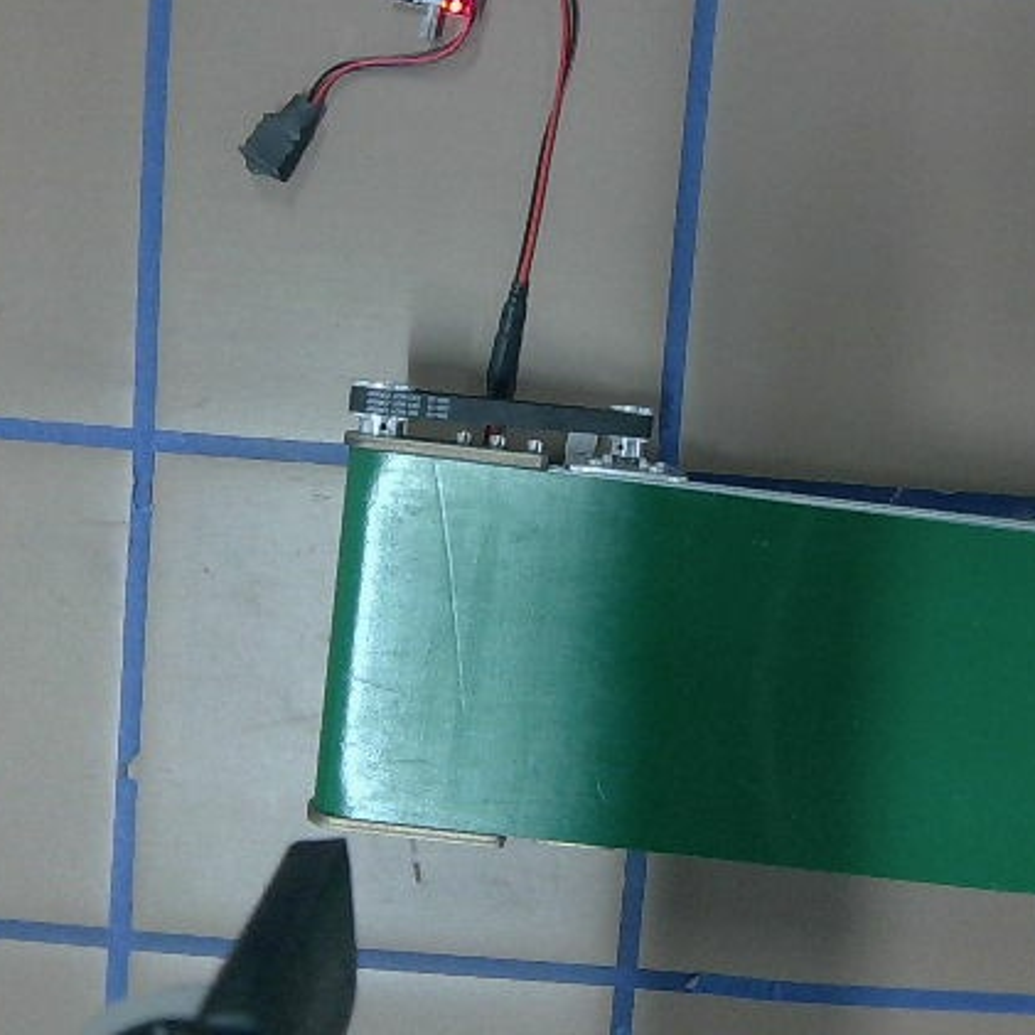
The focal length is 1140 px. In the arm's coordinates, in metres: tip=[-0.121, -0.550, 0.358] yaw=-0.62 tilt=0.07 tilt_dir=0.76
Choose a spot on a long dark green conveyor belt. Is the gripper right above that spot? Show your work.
Long dark green conveyor belt: at (576, 660)
Spot straight below the gripper: (630, 563)
Error right in the picture ≈ -0.022 m
Error up in the picture ≈ -0.038 m
Picture right, in the arm's axes = (cos(yaw), sin(yaw)) = (cos(-0.62), sin(-0.62)) = (0.814, -0.581)
Picture up, in the arm's axes = (-sin(yaw), cos(yaw)) = (0.581, 0.814)
Move = error right · picture right + error up · picture up = -0.022 · (0.814, -0.581) + (-0.038) · (0.581, 0.814) = (-0.040, -0.018) m
Target = tip + move = (-0.121, -0.550) + (-0.040, -0.018) = (-0.161, -0.568) m
Length of the move = √((-0.040)² + (-0.018)²) = 0.044 m
Lined up (within 0.02 m)? 0.044 ≥ 0.02, so no
